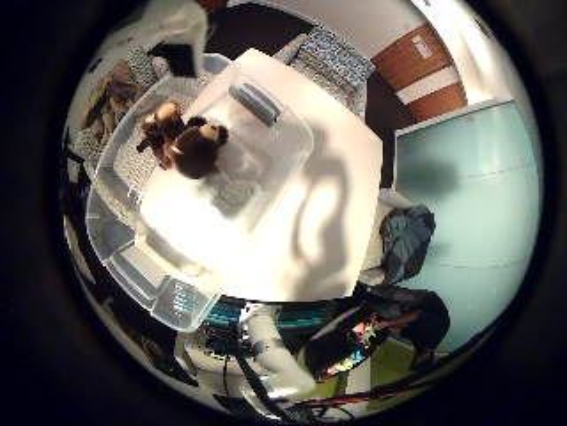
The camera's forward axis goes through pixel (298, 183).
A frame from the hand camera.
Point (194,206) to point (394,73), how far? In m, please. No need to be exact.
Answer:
5.04 m.
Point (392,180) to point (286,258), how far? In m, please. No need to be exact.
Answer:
2.54 m.
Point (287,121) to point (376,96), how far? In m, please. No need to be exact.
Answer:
3.35 m.
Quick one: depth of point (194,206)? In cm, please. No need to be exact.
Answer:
23 cm.
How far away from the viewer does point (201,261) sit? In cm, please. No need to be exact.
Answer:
22 cm.
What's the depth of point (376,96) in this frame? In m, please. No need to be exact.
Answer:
2.45 m.
